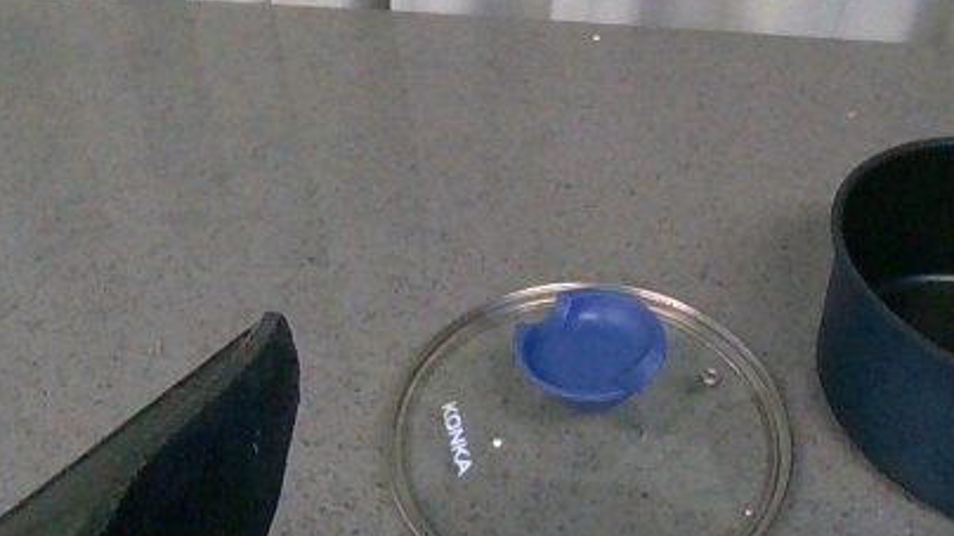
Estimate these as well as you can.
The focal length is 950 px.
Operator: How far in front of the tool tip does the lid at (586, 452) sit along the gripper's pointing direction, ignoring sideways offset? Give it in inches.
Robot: 7.8
